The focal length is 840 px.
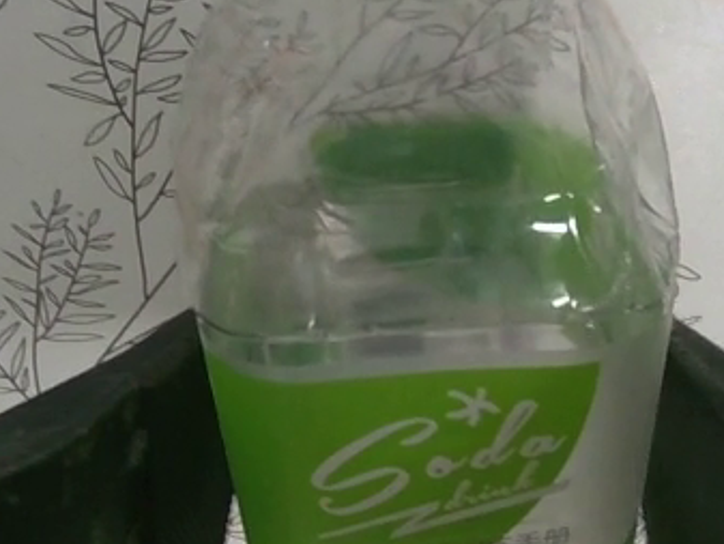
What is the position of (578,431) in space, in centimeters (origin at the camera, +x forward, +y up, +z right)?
(9.2, -1.7, 2.4)

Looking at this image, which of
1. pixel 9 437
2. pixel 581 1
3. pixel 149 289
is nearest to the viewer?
pixel 9 437

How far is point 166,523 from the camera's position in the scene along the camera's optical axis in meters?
0.098

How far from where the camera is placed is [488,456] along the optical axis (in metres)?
0.091

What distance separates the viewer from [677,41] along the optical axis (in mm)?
127

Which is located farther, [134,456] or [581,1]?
[581,1]

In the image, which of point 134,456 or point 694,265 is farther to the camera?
point 694,265

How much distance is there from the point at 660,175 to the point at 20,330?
11.6 cm

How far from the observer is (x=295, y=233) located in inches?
3.37

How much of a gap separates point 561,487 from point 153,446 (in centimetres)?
4.6

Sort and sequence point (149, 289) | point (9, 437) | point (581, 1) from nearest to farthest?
point (9, 437), point (581, 1), point (149, 289)

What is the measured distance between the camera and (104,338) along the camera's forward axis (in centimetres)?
15.9

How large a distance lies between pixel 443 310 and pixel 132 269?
82 millimetres

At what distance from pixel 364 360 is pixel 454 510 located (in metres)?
0.022

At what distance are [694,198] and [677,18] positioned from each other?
34mm

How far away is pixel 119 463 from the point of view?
0.289 feet

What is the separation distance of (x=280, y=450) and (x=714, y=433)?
0.047m

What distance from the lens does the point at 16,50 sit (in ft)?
0.414

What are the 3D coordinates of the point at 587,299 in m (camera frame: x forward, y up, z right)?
(0.086, -0.003, 0.023)

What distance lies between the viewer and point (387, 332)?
0.277 feet

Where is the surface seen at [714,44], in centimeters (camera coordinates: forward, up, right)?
(12.7, 3.6, 5.6)

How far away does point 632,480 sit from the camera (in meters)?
0.102

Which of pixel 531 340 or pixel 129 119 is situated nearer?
pixel 531 340
